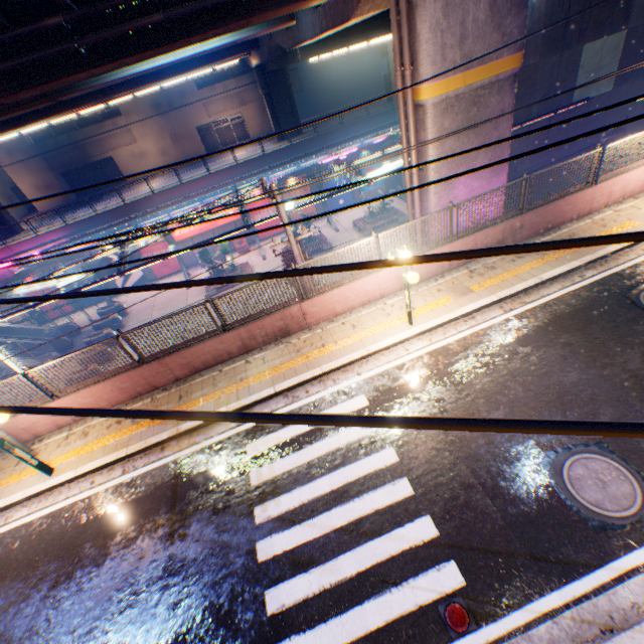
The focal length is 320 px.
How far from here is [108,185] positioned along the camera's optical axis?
146ft

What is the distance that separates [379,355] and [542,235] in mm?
7272

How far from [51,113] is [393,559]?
104 ft

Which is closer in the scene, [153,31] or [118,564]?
[118,564]

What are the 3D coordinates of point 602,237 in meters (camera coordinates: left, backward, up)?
(-1.04, -1.19, 0.31)

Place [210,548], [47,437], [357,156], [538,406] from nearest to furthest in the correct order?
[210,548]
[538,406]
[47,437]
[357,156]

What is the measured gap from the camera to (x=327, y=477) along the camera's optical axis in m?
6.82

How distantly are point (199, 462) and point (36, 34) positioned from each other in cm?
1263

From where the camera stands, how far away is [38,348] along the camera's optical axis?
81.3ft

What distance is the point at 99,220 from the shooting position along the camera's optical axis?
27.0m

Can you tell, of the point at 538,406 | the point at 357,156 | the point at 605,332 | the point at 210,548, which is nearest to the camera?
the point at 210,548

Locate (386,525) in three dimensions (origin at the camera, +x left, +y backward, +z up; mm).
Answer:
(-1186, -5883, -3723)

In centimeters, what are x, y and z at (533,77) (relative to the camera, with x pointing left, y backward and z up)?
(-1254, -1906, 1445)

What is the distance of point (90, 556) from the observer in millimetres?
6828

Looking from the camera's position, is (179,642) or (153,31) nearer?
(179,642)

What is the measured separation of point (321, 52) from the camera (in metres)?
16.9

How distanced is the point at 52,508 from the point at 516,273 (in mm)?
14140

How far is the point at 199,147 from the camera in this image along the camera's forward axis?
143 feet

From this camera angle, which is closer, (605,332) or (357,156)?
(605,332)

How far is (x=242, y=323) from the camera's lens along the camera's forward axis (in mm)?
9484

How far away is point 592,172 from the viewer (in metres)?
10.1

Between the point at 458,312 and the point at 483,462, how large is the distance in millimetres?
4278

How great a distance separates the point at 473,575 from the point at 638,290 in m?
8.36
